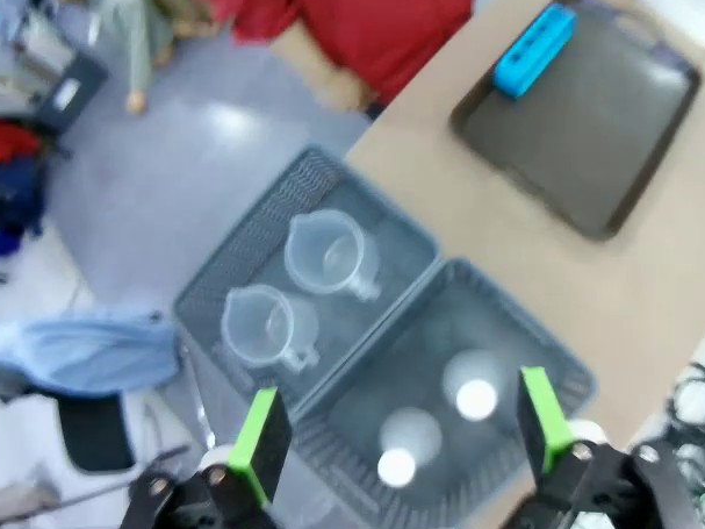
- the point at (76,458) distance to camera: 129.2 centimetres
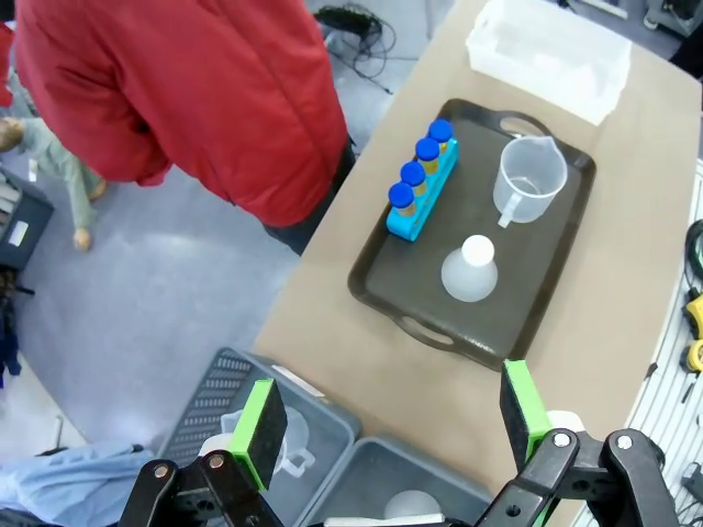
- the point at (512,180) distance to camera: 61.1 centimetres
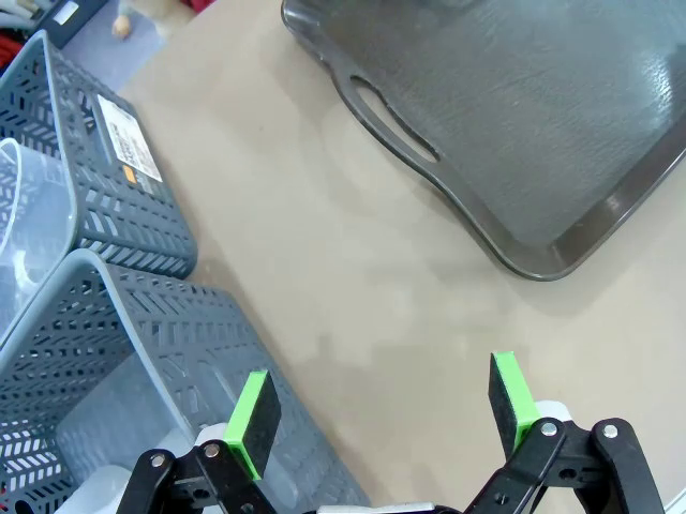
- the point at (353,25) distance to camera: 26.7 centimetres
